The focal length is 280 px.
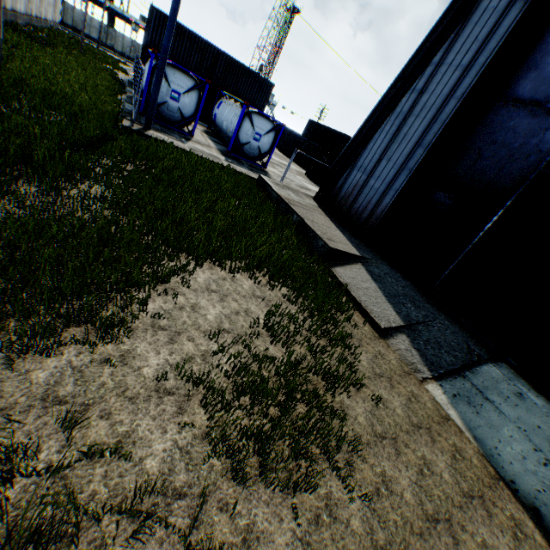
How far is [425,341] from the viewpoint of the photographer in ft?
22.6

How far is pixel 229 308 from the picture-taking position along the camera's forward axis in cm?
494

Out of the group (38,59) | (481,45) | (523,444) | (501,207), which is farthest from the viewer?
(38,59)

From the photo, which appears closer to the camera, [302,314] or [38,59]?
[302,314]

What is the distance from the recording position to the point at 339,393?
4441 mm

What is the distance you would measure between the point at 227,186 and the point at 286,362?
7.76 meters

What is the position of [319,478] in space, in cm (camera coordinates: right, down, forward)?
(46, 212, 287)

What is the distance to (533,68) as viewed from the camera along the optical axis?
827 cm

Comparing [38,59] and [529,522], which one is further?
[38,59]

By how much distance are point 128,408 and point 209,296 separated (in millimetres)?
2378

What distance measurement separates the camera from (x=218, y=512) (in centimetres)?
247

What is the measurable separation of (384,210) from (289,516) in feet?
35.5

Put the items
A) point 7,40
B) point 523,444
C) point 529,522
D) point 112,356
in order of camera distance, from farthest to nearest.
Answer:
point 7,40, point 523,444, point 529,522, point 112,356

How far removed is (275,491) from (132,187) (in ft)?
23.9

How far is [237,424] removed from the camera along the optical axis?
314 cm

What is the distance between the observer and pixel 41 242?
3.88 metres

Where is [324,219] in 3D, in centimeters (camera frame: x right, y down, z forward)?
(209, -235, 1164)

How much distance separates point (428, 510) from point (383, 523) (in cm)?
83

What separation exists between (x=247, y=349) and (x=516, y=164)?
9716 millimetres

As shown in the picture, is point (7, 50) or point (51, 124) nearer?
point (51, 124)

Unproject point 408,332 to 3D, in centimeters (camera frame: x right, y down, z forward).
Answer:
(343, 147, 706)

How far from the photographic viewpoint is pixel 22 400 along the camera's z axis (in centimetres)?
250

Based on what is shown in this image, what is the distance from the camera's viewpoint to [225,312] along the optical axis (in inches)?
189
